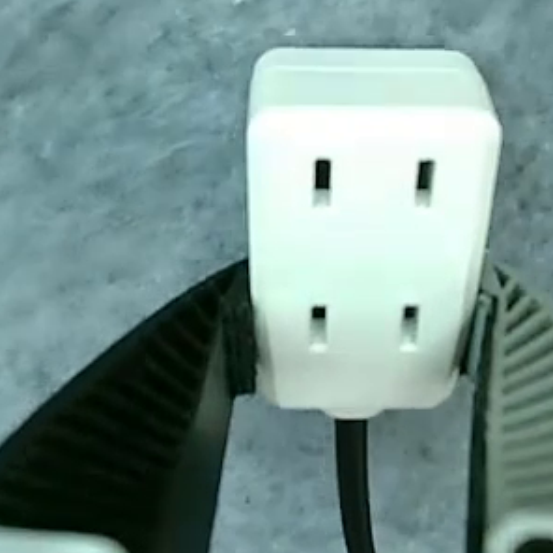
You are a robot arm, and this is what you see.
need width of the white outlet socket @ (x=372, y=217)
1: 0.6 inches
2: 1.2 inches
2: 1.2 inches
